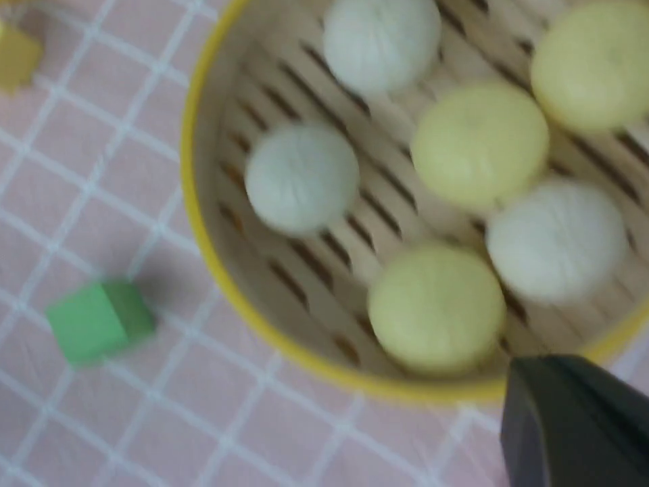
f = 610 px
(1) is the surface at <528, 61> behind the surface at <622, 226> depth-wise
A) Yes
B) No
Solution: A)
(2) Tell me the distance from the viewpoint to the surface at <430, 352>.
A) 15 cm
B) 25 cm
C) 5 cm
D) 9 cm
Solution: B)
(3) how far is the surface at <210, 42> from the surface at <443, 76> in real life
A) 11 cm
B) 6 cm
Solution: A)
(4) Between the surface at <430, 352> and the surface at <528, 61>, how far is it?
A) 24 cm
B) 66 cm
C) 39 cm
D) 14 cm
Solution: D)
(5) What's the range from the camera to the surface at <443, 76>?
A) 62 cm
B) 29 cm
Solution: B)
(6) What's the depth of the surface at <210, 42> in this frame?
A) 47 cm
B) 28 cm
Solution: B)
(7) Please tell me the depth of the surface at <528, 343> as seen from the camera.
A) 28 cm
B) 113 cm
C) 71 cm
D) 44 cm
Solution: A)
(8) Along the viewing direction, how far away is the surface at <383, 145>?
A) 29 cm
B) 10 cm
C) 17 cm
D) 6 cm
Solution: A)
